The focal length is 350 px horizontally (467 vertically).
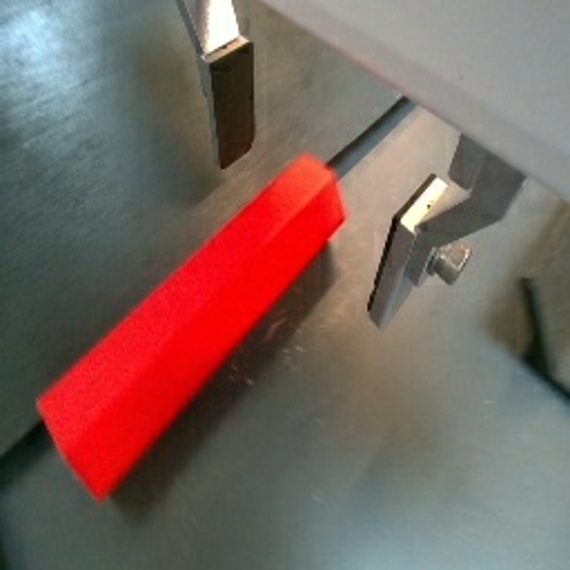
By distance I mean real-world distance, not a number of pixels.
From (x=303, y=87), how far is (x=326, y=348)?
0.129 metres

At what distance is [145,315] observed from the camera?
14.3 cm

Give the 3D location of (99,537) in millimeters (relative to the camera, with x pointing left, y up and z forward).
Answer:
(70, -74, 135)

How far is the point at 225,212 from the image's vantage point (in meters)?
0.194

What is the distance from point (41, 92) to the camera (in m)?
0.156

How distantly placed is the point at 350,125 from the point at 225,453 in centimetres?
17.9

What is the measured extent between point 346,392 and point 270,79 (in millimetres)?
146

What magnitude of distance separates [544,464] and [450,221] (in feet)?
0.353

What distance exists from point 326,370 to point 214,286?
6.2 centimetres

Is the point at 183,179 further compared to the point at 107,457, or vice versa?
the point at 183,179

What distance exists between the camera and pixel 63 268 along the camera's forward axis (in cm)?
15.6

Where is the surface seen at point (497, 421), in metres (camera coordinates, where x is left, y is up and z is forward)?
(-0.097, -0.045, 0.152)

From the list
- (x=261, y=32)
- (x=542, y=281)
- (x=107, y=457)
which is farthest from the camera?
(x=261, y=32)

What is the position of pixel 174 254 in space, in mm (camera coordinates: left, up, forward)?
(53, 12, 179)

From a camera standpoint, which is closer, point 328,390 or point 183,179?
point 328,390

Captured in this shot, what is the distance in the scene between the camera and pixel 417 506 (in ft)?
0.450

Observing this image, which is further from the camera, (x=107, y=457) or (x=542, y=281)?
(x=542, y=281)

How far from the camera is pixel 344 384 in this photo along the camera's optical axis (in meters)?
0.164

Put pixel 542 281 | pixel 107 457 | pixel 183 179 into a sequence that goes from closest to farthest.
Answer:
pixel 107 457 → pixel 542 281 → pixel 183 179

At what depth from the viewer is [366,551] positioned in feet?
0.428

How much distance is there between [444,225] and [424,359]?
0.292 feet

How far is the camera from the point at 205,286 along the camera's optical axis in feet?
0.487

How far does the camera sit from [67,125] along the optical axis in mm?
160
